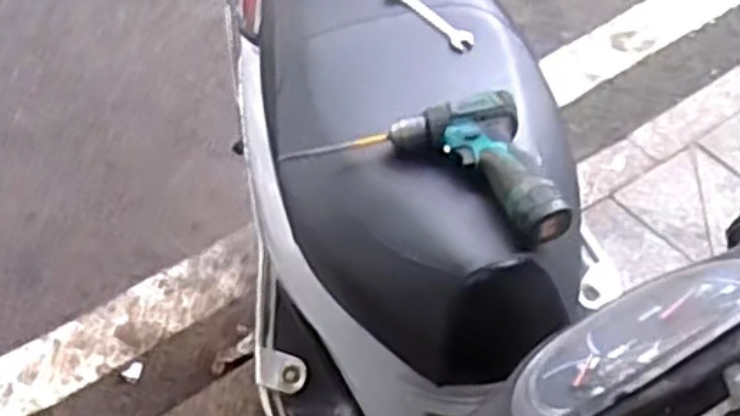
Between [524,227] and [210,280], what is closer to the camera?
[524,227]

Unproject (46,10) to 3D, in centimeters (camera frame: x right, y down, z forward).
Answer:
(-84.4, -51.4, 230.1)

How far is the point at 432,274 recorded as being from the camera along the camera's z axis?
2.944 feet

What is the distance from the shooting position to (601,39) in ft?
7.079

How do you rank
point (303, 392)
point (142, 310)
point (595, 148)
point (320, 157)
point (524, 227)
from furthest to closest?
point (595, 148) → point (142, 310) → point (303, 392) → point (320, 157) → point (524, 227)

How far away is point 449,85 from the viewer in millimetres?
1037

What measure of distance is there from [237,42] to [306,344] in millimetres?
436

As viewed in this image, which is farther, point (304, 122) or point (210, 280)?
point (210, 280)

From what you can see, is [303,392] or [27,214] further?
[27,214]

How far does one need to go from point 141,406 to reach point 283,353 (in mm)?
536

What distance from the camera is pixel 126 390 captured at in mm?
1616

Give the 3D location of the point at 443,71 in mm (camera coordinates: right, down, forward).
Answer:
(89, -164, 1041)

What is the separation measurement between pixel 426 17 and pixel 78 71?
1300mm

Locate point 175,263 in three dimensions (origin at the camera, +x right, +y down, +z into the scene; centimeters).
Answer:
(-40.4, 11.5, 181.4)

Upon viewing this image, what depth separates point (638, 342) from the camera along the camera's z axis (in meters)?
0.507

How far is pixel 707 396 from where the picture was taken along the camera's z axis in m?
0.446

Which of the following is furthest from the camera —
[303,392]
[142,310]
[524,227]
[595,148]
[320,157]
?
[595,148]

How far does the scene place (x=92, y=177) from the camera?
1914mm

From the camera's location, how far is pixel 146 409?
159.7cm

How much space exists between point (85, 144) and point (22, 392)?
0.602 meters

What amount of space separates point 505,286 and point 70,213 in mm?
1225

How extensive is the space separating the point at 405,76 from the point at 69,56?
4.487 ft

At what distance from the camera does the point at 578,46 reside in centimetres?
214.8
